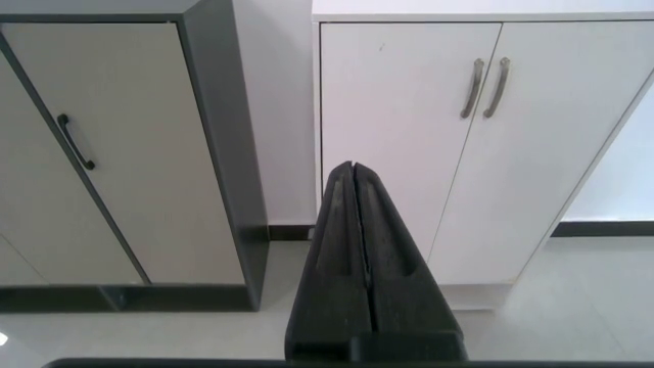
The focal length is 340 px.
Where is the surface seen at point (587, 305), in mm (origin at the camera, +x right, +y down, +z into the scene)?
(754, 334, 956)

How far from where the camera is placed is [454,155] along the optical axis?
58.3cm

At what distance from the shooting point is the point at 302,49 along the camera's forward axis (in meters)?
0.731

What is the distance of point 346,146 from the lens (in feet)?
1.854

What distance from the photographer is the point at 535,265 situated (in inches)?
41.05

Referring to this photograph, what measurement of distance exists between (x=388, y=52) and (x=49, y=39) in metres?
0.458

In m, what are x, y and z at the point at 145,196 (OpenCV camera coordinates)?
(-0.336, 0.016, 0.641)

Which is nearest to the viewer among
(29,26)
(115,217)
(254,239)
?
(29,26)

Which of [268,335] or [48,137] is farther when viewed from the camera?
[268,335]

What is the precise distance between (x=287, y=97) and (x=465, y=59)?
44.0 centimetres

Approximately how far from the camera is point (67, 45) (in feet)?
1.509

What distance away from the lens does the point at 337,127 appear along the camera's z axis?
1.771ft

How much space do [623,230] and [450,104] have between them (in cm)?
107.6

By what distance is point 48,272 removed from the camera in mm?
814

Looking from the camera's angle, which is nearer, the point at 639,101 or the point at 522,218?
the point at 639,101

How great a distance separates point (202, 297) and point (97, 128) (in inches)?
21.54

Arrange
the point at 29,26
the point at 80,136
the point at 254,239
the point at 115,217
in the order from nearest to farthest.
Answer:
1. the point at 29,26
2. the point at 80,136
3. the point at 115,217
4. the point at 254,239

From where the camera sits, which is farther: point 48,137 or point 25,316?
point 25,316

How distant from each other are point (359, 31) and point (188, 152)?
336 mm

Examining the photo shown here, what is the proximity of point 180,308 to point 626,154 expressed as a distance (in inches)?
52.55

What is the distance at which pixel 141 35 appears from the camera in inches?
17.59

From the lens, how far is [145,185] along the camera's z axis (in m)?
0.621

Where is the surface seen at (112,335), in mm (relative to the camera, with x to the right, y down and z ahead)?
(-559, 393, 899)
